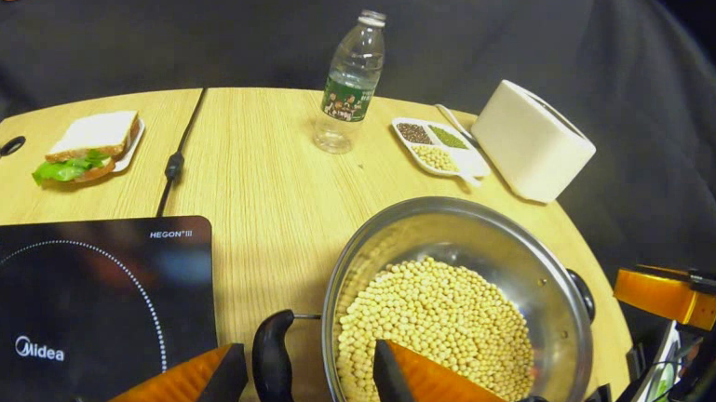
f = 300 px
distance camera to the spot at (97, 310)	11.5 centimetres.
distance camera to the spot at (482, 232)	25.8 centimetres.
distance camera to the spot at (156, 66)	40.7 centimetres.
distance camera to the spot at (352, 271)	19.1 centimetres.
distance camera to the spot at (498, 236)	25.6 centimetres.
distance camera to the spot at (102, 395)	7.9 centimetres.
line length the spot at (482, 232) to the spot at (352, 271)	13.8 centimetres.
